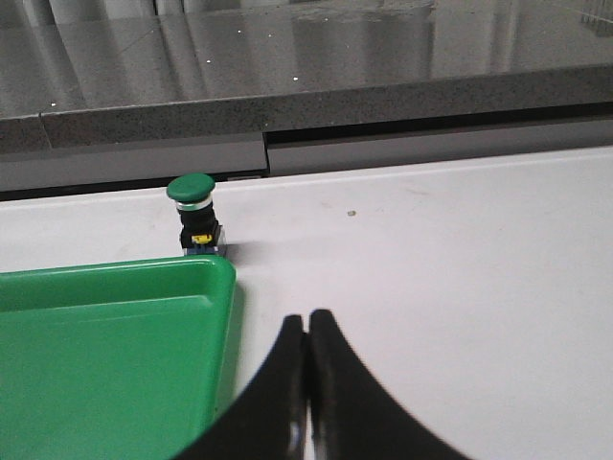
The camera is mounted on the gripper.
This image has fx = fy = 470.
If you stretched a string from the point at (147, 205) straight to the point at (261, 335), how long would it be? About 246 millimeters.
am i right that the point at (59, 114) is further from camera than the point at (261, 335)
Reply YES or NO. YES
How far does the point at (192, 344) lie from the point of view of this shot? It's roughly 336 millimeters from the lens.
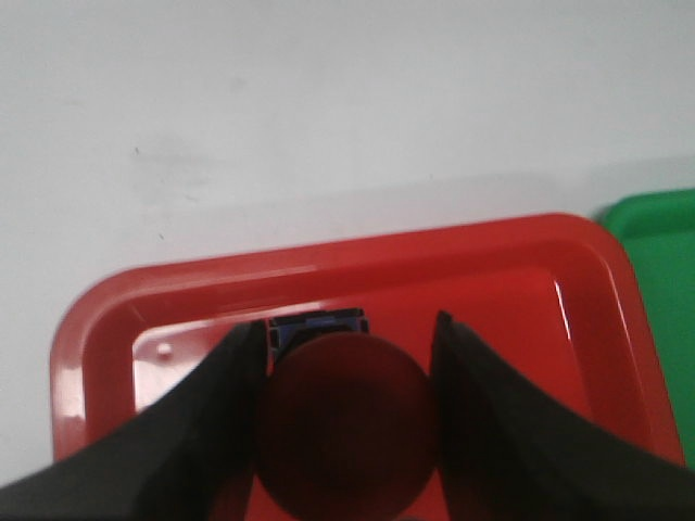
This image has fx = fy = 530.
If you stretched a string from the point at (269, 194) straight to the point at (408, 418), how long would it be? About 186 millimeters.
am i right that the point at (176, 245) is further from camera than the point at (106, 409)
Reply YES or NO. YES
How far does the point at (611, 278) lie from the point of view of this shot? It's roughly 265 millimeters from the lens.
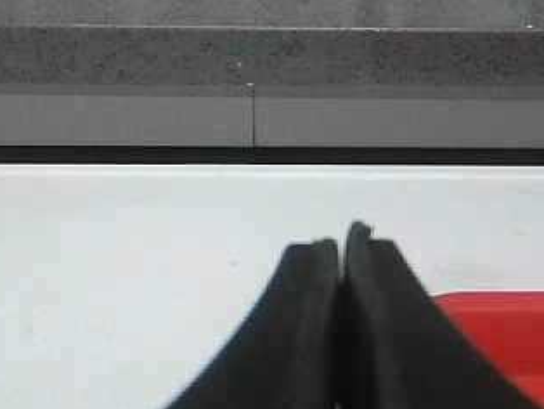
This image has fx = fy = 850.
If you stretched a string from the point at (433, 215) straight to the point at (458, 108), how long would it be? About 83 millimeters.
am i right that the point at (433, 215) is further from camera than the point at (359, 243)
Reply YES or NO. YES
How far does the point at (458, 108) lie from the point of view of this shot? It's roughly 546 millimeters from the lens.
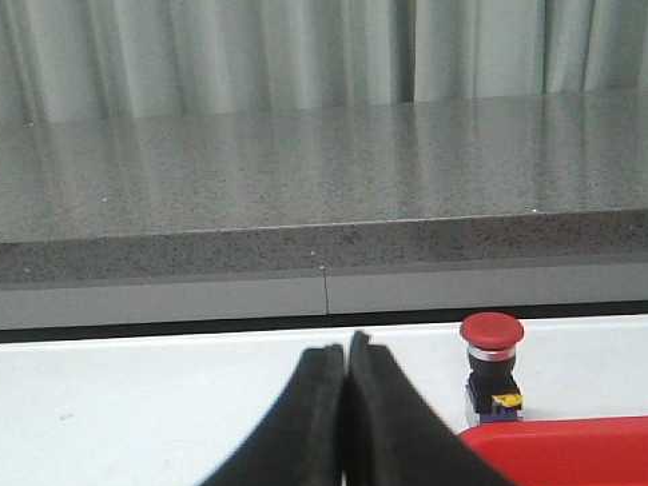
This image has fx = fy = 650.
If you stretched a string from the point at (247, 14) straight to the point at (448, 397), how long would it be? About 810 millimeters.
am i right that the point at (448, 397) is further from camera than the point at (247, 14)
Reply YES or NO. NO
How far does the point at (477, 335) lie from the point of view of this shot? It's roughly 394 millimeters from the lens.
